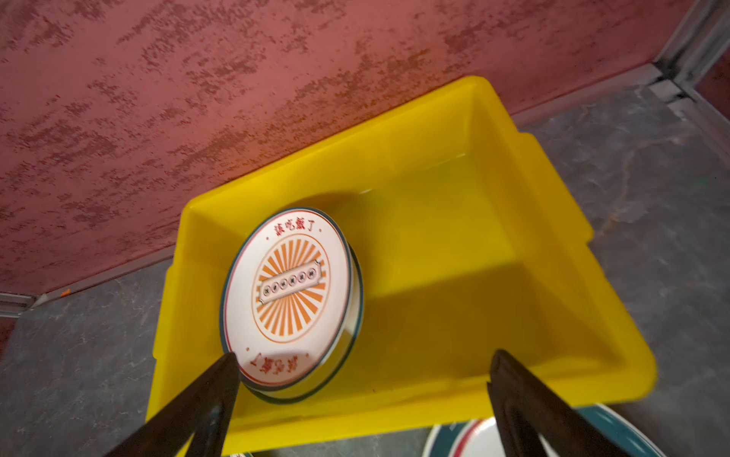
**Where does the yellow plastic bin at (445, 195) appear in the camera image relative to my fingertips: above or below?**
The yellow plastic bin at (445, 195) appears above the fingertips in the camera image.

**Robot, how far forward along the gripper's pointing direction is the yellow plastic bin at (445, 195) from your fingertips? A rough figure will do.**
About 23 centimetres.

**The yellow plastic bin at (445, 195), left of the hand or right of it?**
Right, that's it.

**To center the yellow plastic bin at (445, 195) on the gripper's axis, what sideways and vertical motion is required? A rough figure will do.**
The gripper should go 10 centimetres right and 2 centimetres down.

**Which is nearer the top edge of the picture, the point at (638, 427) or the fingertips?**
The fingertips are nearer the top of the picture than the point at (638, 427).

